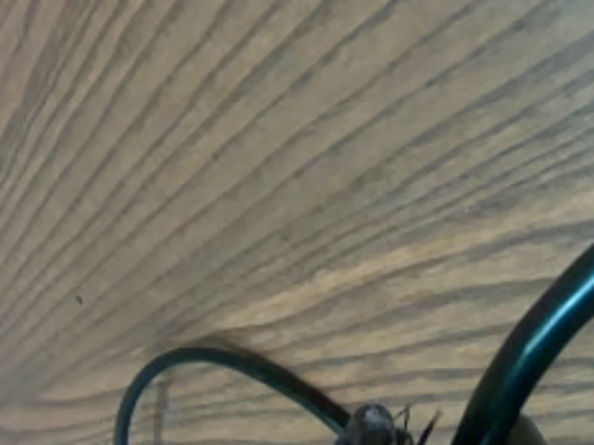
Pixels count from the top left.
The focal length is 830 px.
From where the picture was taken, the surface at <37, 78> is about 299 millimeters away.
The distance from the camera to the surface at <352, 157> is 192 millimeters.
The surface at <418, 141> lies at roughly 175 millimeters from the camera.
